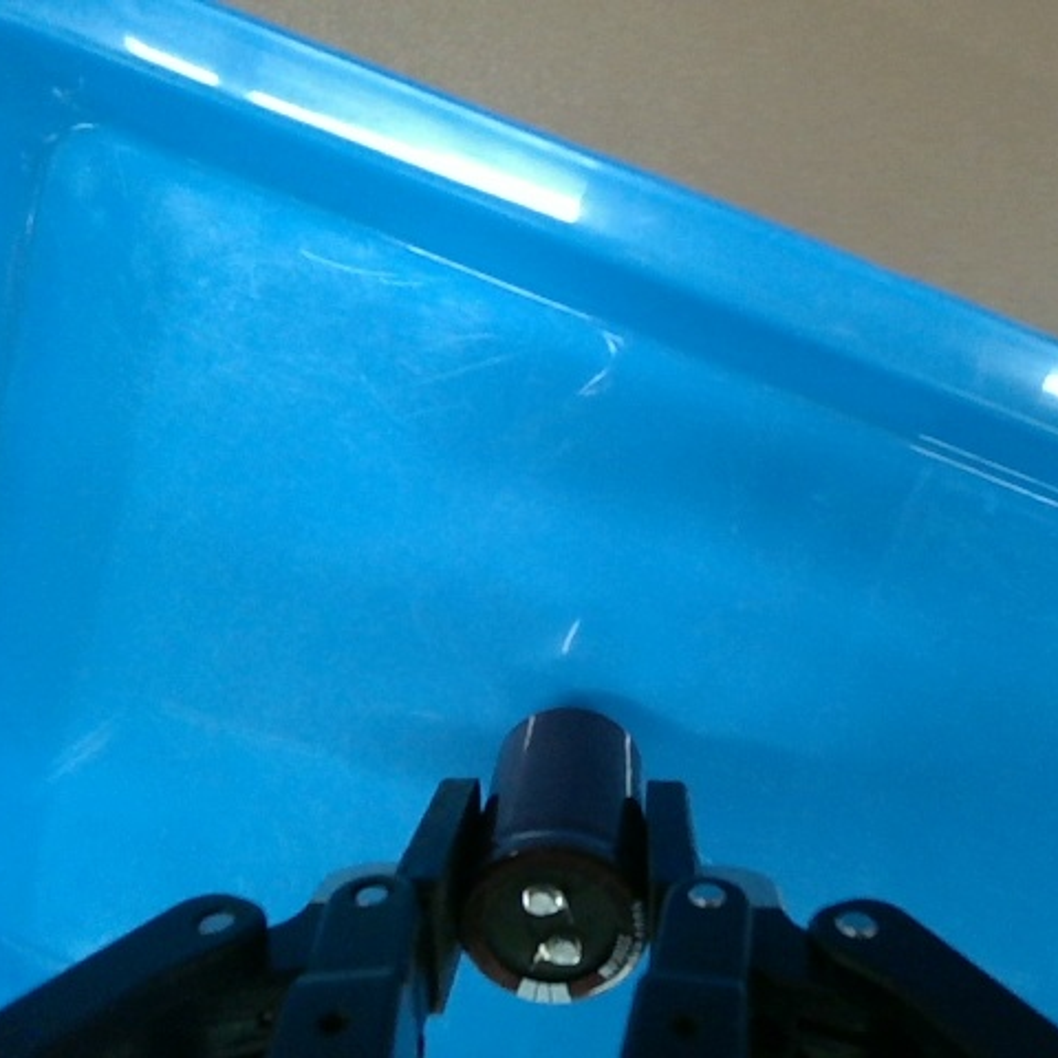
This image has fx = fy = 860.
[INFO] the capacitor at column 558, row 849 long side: 5.4 centimetres.
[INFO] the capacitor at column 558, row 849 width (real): 2.7 centimetres.
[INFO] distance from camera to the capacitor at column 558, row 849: 12.9 centimetres.
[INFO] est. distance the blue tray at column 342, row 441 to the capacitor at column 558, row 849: 9.1 centimetres.
